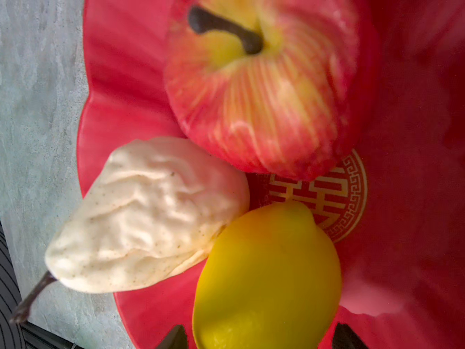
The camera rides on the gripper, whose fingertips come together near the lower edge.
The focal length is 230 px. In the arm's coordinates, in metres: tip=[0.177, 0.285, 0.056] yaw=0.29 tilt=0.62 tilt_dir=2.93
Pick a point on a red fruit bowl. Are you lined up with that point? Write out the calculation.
Red fruit bowl: pixel (456, 180)
Going straight down, the gripper lands at: (300, 284)
Error right in the picture ≈ 0.062 m
Error up in the picture ≈ 0.059 m
Picture right, in the arm's axes = (cos(yaw), sin(yaw)) = (cos(0.29), sin(0.29)) = (0.958, 0.286)
Picture up, in the arm's axes = (-sin(yaw), cos(yaw)) = (-0.286, 0.958)
Move = error right * picture right + error up * picture up = 0.062 * (0.958, 0.286) + 0.059 * (-0.286, 0.958) = (0.043, 0.074) m
New position = tip + move = (0.177, 0.285) + (0.043, 0.074) = (0.220, 0.359) m
Length of the move = sqrt(0.043^2 + 0.074^2) = 0.086 m
Lined up (within 0.02 m)? 0.086 >= 0.02, so no
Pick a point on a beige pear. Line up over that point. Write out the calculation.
Beige pear: pixel (148, 218)
Going straight down, the gripper lands at: (300, 284)
Error right in the picture ≈ -0.040 m
Error up in the picture ≈ 0.045 m
Picture right, in the arm's axes = (cos(yaw), sin(yaw)) = (cos(0.29), sin(0.29)) = (0.958, 0.286)
Picture up, in the arm's axes = (-sin(yaw), cos(yaw)) = (-0.286, 0.958)
Move = error right * picture right + error up * picture up = -0.040 * (0.958, 0.286) + 0.045 * (-0.286, 0.958) = (-0.051, 0.032) m
New position = tip + move = (0.177, 0.285) + (-0.051, 0.032) = (0.126, 0.317) m
Length of the move = sqrt((-0.051)^2 + 0.032^2) = 0.060 m
Lined up to begin with (within 0.02 m)? 0.060 >= 0.02, so no
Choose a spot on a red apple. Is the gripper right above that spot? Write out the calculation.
Red apple: pixel (259, 90)
Going straight down, the gripper lands at: (300, 284)
Error right in the picture ≈ 0.014 m (measured in the arm's xy plane; from this camera angle, the point appears left of the landing spot)
Error up in the picture ≈ 0.082 m
Picture right, in the arm's axes = (cos(yaw), sin(yaw)) = (cos(0.29), sin(0.29)) = (0.958, 0.286)
Picture up, in the arm's axes = (-sin(yaw), cos(yaw)) = (-0.286, 0.958)
Move = error right * picture right + error up * picture up = 0.014 * (0.958, 0.286) + 0.082 * (-0.286, 0.958) = (-0.010, 0.083) m
New position = tip + move = (0.177, 0.285) + (-0.010, 0.083) = (0.167, 0.368) m
Length of the move = sqrt((-0.010)^2 + 0.083^2) = 0.084 m
Lined up (within 0.02 m)? 0.084 >= 0.02, so no
